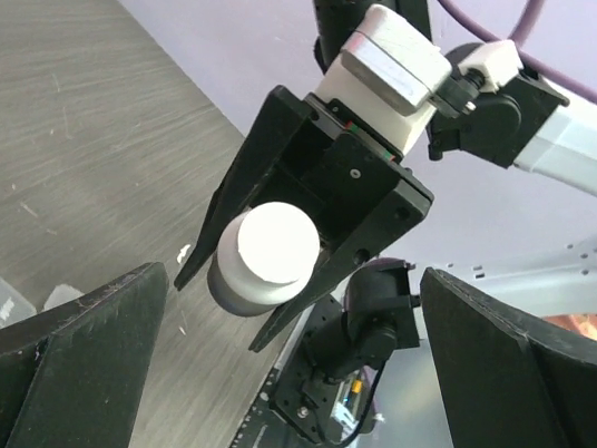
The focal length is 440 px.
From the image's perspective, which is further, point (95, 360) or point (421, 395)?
point (421, 395)

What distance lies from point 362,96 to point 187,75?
1.755 ft

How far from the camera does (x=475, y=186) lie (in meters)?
0.674

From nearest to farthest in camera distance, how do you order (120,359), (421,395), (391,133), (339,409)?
(120,359) → (391,133) → (339,409) → (421,395)

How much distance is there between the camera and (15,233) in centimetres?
35.2

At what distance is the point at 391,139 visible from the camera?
0.230m

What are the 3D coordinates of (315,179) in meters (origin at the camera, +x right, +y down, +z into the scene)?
(0.010, -0.025, 0.247)

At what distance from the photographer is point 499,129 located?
27.6 cm

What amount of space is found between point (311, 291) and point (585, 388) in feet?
0.583

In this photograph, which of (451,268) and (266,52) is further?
(266,52)

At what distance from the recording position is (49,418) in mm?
79

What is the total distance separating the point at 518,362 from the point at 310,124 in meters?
0.171

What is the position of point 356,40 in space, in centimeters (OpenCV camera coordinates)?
(2.7, -8.3, 19.8)

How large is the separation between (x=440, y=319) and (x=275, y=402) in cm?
33.5

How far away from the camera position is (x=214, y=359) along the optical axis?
0.415 metres

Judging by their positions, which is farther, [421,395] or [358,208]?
[421,395]

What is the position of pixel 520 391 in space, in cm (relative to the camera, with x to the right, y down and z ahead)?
(4.3, 3.3, 8.5)

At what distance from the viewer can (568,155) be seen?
0.295 m

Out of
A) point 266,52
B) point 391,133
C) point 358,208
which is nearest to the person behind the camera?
point 391,133

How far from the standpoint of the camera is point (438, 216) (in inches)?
28.03

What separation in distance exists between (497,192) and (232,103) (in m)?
0.440

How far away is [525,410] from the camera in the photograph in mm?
83
